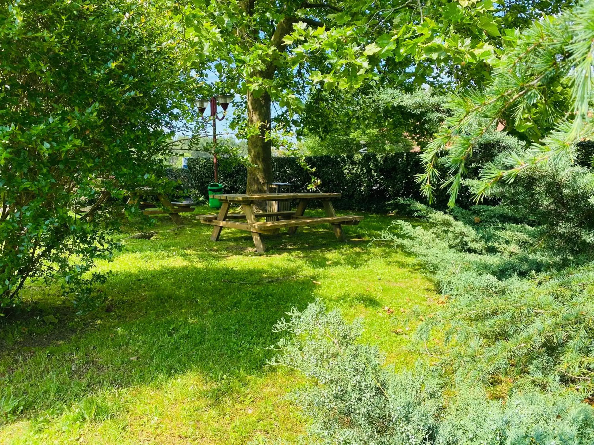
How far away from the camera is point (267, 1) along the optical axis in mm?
6727

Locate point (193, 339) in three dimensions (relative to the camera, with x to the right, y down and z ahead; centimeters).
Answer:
(-88, 100, 325)

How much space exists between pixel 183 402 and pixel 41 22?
9.91 feet

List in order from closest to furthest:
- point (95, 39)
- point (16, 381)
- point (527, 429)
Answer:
point (527, 429) < point (16, 381) < point (95, 39)

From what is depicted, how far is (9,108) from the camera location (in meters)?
2.87

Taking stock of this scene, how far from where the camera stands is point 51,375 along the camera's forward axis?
2643 millimetres

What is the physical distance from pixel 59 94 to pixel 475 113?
3208mm

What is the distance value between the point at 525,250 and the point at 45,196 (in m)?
4.12

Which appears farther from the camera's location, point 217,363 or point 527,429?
point 217,363

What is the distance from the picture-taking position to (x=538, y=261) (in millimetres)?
3164

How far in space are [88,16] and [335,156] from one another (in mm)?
11591

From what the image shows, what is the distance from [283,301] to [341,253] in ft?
8.96

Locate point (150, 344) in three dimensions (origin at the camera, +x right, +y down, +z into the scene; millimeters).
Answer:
(-1205, 1006, 3154)

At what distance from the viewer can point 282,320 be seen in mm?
2166

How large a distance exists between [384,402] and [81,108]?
9.76 ft

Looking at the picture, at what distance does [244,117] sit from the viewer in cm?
938

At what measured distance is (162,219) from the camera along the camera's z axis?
1072cm

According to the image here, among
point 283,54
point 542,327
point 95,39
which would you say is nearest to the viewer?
point 542,327

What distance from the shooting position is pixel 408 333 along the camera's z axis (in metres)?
3.54

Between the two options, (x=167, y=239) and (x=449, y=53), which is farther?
(x=167, y=239)

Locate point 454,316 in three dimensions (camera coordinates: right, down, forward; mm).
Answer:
(932, 561, 2268)

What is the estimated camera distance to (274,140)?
21.0 feet

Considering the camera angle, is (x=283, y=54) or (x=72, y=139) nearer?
(x=72, y=139)
